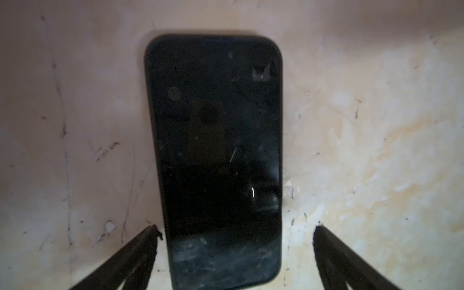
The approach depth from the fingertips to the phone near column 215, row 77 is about 3.9 centimetres.
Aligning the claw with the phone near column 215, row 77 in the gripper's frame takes 1.0 centimetres to the left and 7.7 centimetres up.
